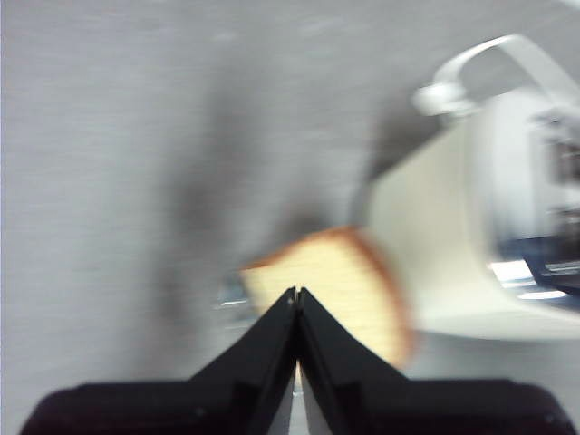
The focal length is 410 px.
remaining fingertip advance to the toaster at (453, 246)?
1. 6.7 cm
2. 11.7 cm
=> 2.
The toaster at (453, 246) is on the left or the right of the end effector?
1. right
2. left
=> 1.
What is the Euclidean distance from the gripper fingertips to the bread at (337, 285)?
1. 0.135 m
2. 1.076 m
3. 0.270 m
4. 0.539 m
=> 1.
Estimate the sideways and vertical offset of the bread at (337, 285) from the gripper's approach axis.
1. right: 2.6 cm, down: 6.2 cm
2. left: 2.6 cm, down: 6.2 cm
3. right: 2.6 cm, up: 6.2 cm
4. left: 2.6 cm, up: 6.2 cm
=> 1.
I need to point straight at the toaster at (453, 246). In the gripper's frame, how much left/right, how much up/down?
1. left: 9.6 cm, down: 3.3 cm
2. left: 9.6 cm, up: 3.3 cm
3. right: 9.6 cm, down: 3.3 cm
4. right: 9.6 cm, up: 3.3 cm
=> 3.
